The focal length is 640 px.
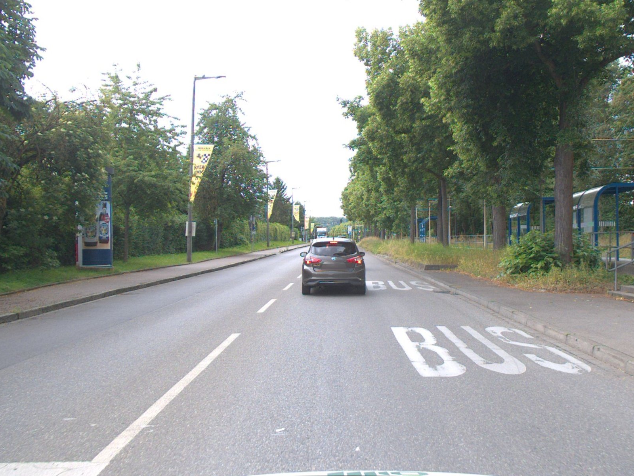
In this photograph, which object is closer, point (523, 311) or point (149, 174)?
point (523, 311)

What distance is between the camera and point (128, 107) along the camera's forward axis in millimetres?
32087

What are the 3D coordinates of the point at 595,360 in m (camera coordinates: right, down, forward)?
(3.57, 1.50, 8.07)

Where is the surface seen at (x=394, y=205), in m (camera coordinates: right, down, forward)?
(7.01, -2.81, 57.86)

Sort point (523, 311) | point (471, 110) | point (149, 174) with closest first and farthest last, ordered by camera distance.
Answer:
point (523, 311)
point (471, 110)
point (149, 174)

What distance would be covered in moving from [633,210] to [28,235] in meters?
42.6

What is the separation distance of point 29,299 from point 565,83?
15593mm

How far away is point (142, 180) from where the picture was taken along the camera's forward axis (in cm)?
3185

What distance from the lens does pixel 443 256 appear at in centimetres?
2891

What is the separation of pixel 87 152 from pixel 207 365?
16.2 meters

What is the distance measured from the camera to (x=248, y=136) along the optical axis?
56.8m

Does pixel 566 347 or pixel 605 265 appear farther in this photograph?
pixel 605 265

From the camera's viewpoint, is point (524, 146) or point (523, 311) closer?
point (523, 311)

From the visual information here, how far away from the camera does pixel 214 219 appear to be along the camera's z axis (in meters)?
55.1

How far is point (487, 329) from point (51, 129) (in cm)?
1737

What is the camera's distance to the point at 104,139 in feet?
76.2

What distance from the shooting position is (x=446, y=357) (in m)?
8.24

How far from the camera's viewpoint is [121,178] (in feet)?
94.9

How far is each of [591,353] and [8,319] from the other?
10749mm

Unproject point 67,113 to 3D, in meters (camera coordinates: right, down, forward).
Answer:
(-8.69, -4.13, 22.66)

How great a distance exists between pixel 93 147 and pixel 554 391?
772 inches

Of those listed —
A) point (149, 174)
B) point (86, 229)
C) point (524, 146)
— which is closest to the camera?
point (524, 146)

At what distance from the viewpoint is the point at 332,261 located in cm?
1676
